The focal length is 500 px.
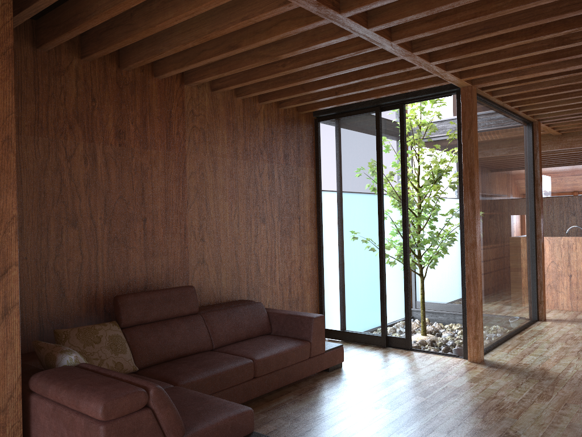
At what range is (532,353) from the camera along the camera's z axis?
443cm

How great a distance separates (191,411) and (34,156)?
181 cm

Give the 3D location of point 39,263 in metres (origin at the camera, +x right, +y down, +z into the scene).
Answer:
(-1.57, 0.25, 3.05)

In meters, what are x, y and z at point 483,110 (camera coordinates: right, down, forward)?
(1.68, -1.02, 4.61)

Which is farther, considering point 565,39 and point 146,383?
point 565,39

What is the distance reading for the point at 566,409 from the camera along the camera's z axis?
10.2ft

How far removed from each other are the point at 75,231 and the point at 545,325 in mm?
4860

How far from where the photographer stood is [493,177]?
478 cm

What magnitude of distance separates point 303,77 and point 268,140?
2.99 feet

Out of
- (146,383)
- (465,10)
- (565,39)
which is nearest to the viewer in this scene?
(146,383)

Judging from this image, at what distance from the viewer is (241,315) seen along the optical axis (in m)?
3.90

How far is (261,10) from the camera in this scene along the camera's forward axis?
2652 millimetres

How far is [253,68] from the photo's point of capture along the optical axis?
3.85 meters

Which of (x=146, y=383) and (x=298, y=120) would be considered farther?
(x=298, y=120)

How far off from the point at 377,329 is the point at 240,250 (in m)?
1.54

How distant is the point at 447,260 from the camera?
6517 millimetres

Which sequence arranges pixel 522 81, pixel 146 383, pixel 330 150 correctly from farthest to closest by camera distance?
pixel 330 150, pixel 522 81, pixel 146 383

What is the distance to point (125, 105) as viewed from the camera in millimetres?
3523

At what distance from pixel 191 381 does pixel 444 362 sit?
89.1 inches

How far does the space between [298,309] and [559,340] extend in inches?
99.9

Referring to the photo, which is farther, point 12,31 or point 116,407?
point 12,31

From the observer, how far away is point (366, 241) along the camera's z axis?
4871 mm

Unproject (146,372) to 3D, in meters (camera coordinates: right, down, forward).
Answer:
(-0.93, 0.92, 3.07)
